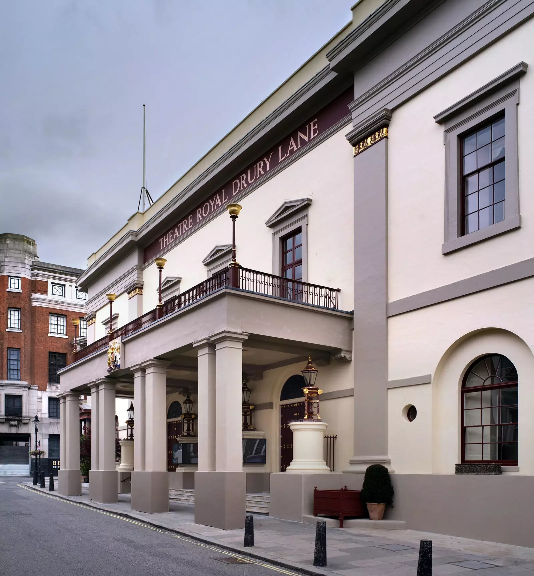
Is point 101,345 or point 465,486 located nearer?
point 465,486

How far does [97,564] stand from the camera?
11.0 m

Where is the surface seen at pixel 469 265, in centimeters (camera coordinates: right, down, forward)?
(441, -48, 1492)

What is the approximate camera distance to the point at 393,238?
56.3 feet

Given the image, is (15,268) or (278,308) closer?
(278,308)

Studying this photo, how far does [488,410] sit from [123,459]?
18.4m

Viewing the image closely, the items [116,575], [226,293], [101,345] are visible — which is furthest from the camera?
[101,345]

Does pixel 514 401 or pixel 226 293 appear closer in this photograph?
pixel 514 401

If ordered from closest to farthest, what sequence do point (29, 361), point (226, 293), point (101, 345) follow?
point (226, 293)
point (101, 345)
point (29, 361)

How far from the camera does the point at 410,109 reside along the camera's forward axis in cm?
1712

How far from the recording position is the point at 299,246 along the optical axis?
69.9 ft

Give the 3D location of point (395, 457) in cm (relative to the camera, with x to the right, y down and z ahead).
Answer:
(302, 397, 1614)

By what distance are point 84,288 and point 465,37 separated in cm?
3048

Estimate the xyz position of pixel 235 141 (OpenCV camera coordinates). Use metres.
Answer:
(-1.18, -5.42, 25.50)

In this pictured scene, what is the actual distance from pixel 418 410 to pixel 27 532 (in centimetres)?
919

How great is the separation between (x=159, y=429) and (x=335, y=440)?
5.35 meters

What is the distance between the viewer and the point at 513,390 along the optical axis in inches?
547

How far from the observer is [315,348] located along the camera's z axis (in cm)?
1816

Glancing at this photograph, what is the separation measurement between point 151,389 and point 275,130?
906 centimetres

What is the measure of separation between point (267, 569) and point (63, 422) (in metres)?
20.4

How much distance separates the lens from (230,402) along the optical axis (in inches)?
645

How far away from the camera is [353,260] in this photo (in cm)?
1856

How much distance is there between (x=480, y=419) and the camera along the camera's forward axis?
14.5 meters
